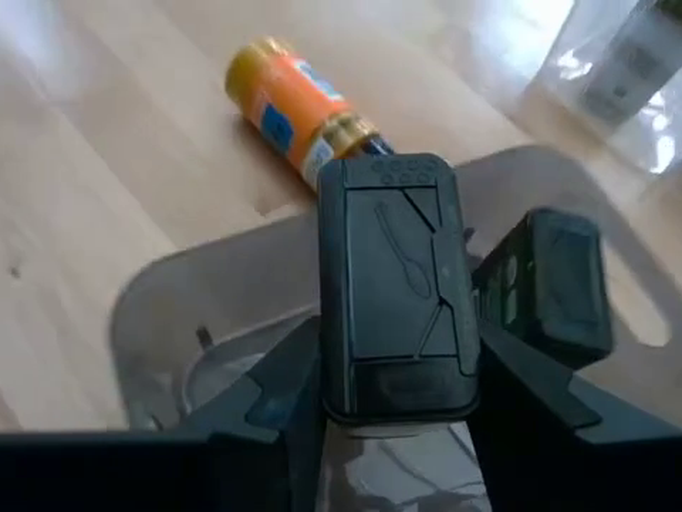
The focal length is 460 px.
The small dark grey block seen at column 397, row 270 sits 9.0 cm from the camera.
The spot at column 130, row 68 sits 29.5 cm from the camera.
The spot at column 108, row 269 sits 23.7 cm from the camera.
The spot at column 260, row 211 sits 26.4 cm from the camera.
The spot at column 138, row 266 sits 24.0 cm from the camera.
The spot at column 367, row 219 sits 9.5 cm from the camera.
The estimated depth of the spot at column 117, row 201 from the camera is 25.4 cm.
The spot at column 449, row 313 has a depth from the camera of 8.6 cm.
